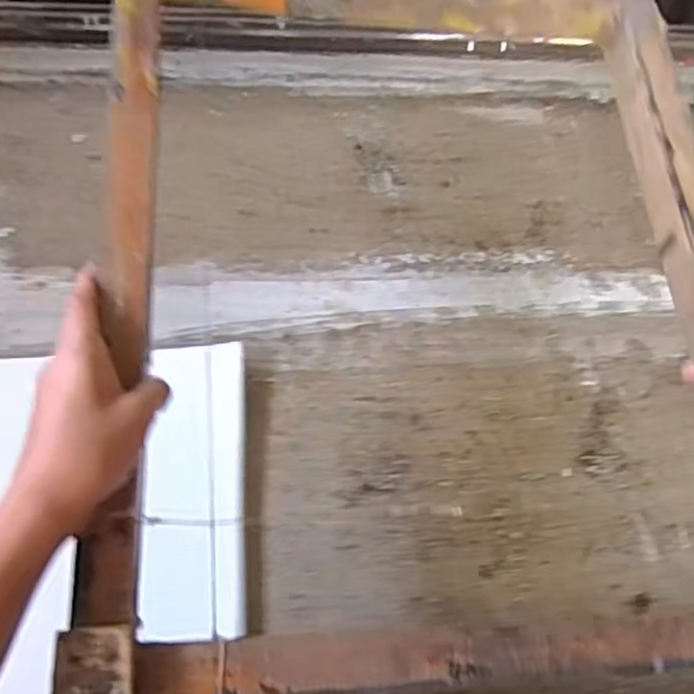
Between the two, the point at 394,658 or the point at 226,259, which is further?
the point at 226,259

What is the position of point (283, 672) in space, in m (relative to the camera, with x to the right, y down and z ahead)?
(-0.029, 0.148, 0.329)

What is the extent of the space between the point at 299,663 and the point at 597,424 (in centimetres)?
35.3

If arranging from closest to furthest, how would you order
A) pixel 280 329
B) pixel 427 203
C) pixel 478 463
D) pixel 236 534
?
1. pixel 236 534
2. pixel 478 463
3. pixel 280 329
4. pixel 427 203

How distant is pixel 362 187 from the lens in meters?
0.77

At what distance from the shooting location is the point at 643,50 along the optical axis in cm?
56.5

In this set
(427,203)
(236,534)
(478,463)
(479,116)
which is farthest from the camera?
(479,116)

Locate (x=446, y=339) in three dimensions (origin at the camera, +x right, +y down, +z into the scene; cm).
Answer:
(8.5, -0.6, 63.5)

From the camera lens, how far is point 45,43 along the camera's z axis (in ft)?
2.92

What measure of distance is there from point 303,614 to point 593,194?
528 millimetres

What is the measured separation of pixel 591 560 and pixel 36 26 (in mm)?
841

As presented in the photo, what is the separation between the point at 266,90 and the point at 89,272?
0.53 metres

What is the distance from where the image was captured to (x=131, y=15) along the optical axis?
0.50 m

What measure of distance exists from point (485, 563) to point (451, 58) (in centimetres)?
65.7

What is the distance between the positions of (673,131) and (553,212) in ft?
0.75

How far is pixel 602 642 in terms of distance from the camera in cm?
35.9

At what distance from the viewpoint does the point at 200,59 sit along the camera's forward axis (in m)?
0.91

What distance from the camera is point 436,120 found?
33.03 inches

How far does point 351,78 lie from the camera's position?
35.49 inches

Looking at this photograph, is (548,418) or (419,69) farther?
(419,69)

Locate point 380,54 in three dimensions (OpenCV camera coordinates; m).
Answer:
(0.041, -0.361, 0.939)

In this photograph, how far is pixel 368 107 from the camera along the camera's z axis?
2.787 ft

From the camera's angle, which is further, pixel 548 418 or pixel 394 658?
pixel 548 418
